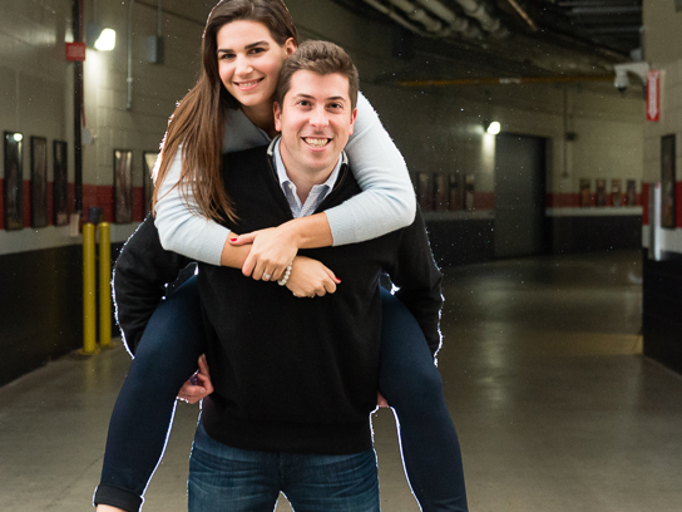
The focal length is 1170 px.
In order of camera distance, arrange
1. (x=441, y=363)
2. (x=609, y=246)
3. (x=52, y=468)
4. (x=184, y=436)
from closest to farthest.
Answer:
(x=52, y=468) < (x=184, y=436) < (x=441, y=363) < (x=609, y=246)

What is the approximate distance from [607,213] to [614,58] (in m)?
6.05

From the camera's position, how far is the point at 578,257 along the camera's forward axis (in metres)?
23.7

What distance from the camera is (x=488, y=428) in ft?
20.9

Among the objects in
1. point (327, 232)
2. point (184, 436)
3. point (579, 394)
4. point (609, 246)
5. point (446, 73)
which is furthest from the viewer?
point (609, 246)

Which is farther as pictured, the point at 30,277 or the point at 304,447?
the point at 30,277

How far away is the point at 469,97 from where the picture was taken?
2085 cm

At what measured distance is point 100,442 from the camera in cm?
591

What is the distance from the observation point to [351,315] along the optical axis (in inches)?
76.1

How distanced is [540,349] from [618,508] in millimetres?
4926

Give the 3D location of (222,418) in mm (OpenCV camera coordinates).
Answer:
(-208, 285, 2051)

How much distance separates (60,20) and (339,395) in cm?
755

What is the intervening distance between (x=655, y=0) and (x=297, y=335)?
27.7 ft

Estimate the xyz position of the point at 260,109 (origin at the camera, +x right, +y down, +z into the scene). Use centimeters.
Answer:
(-14, -26, 206)

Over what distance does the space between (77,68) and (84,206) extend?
44.6 inches

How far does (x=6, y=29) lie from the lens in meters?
7.82

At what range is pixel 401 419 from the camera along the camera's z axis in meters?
1.96

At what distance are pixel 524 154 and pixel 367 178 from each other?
21971 mm

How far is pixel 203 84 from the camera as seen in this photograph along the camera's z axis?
202 cm

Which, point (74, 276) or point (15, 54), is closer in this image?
point (15, 54)

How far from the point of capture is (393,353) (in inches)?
78.0

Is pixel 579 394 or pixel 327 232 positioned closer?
pixel 327 232

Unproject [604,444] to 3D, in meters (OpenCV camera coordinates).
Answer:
(1.32, 0.95, 5.96)
